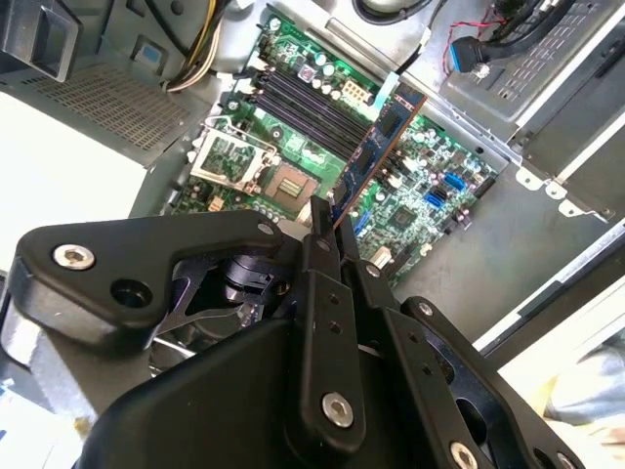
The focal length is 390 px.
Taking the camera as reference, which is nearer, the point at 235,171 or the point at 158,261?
the point at 158,261

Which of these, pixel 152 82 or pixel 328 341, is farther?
pixel 152 82

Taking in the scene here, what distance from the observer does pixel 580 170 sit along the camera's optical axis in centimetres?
22.8

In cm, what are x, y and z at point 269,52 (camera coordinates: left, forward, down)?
(3.4, 30.6, -14.5)

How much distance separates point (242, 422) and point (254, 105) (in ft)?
0.976

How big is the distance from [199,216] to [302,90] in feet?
0.795

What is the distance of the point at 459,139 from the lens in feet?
1.139

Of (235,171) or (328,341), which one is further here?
(235,171)

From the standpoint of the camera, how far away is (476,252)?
0.342 metres

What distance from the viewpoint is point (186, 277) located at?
91 mm

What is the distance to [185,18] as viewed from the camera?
0.303 meters

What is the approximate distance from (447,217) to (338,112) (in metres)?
0.151

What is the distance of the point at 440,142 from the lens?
13.46 inches

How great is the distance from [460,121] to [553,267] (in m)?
0.151

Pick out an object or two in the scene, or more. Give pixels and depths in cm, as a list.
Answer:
- ram (380, 138): 14.2 cm

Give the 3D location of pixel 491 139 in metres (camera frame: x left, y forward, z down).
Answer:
(-0.111, 0.236, -0.058)

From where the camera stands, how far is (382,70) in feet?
1.053

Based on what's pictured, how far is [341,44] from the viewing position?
312mm
